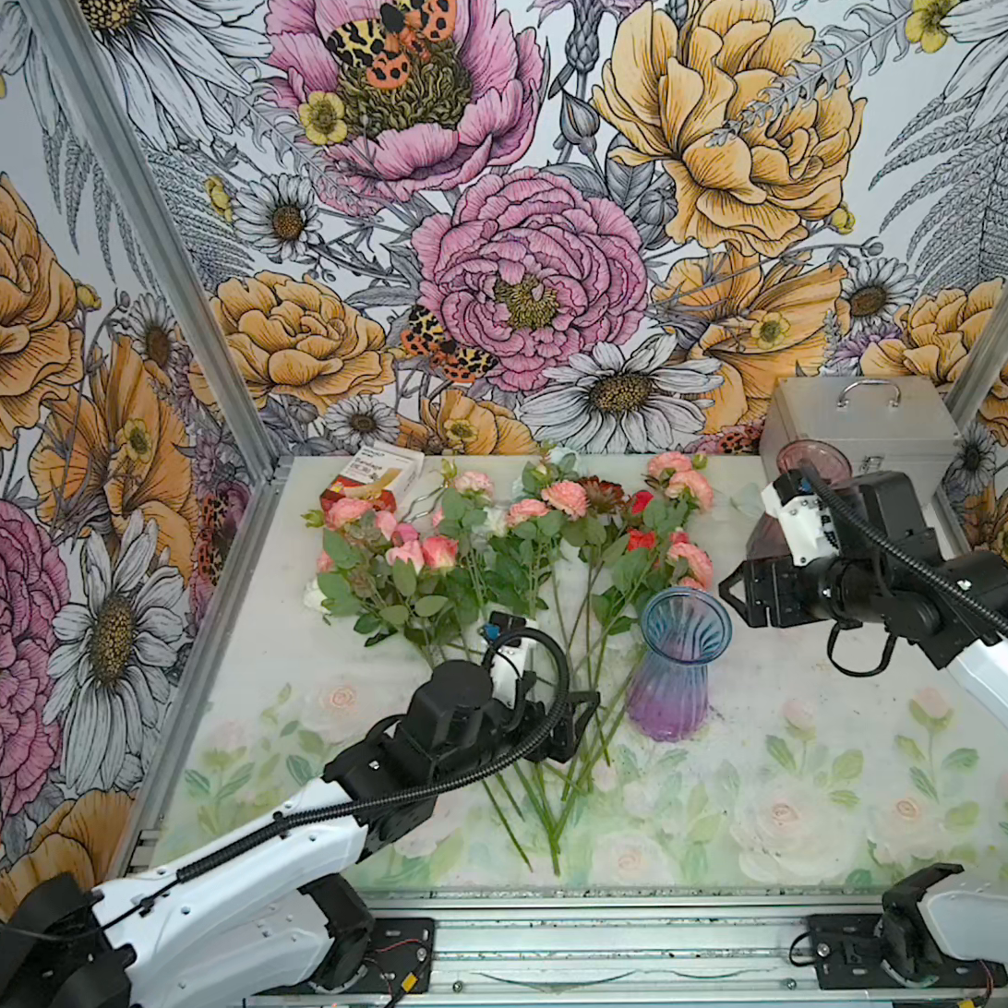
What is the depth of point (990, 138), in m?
0.87
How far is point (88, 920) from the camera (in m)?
0.44
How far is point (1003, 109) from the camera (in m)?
0.85
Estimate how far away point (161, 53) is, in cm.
79.6
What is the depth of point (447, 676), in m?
0.62
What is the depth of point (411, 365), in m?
1.14
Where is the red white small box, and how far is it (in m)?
(380, 473), 1.165 m
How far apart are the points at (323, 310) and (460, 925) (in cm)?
85.3
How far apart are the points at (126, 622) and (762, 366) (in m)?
0.98
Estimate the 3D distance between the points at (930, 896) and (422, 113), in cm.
100.5
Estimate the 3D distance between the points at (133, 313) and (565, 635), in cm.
71.2
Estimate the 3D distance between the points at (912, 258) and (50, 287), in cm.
107.7
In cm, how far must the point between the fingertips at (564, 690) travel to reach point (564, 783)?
15.2
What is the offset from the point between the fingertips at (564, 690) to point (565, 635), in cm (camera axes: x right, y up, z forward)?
-0.1, 3.2, 19.6
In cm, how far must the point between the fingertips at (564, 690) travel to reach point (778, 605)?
27.7
